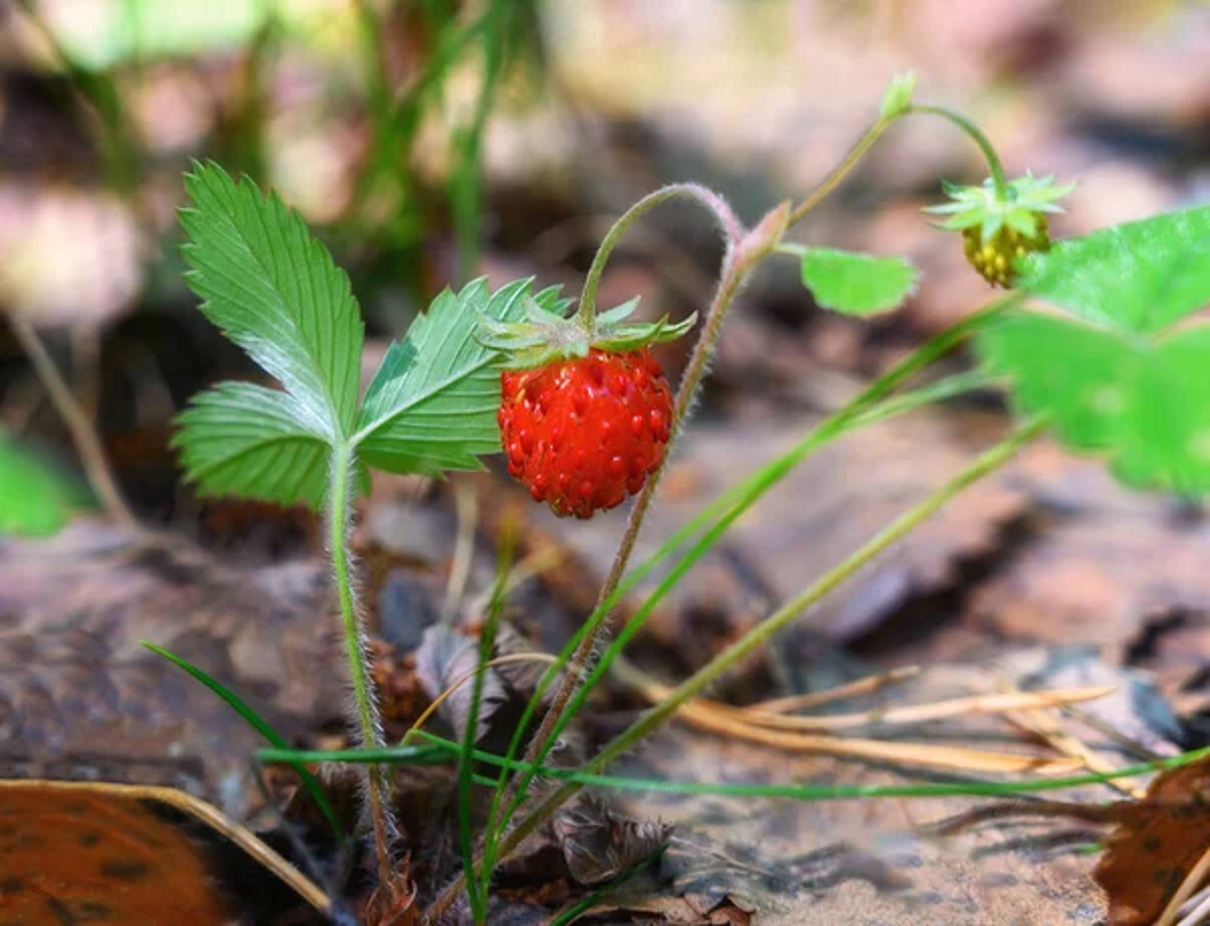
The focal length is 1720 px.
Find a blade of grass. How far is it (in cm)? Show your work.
Pixel: (729, 515)
Endpoints: (487, 838), (1019, 297)
Apparent size = √((1019 - 487)² + (838 - 297)²) = 759 px
Real size ≈ 5.6 cm
Distance = focal length × real size / apparent size = 1720 × 5.6 / 759 = 12.7 cm
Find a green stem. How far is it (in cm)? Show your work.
Pixel: (775, 626)
Endpoints: (501, 844), (1041, 420)
Apparent size = √((1041 - 501)² + (844 - 420)²) = 687 px
Real size ≈ 5.3 cm
Distance = focal length × real size / apparent size = 1720 × 5.3 / 687 = 13.3 cm
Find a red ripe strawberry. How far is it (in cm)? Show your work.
Pixel: (581, 402)
Endpoints: (557, 291), (595, 511)
Apparent size = √((595 - 557)² + (511 - 291)²) = 223 px
Real size ≈ 1.6 cm
Distance = focal length × real size / apparent size = 1720 × 1.6 / 223 = 12.3 cm
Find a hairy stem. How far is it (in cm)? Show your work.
Pixel: (650, 487)
Endpoints: (493, 850), (704, 190)
Apparent size = √((704 - 493)² + (850 - 190)²) = 693 px
Real size ≈ 5.2 cm
Distance = focal length × real size / apparent size = 1720 × 5.2 / 693 = 12.9 cm
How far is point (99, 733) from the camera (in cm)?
14.2
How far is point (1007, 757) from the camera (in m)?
0.151
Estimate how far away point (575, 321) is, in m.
0.126
